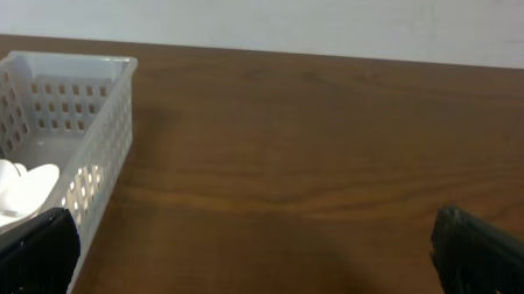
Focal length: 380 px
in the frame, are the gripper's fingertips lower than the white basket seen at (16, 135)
Yes.
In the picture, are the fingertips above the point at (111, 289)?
Yes.
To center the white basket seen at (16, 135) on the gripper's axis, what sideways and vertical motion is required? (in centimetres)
Move the gripper 22.6cm left and 11.3cm down.
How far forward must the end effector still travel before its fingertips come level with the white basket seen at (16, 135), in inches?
Estimated 9.7in.
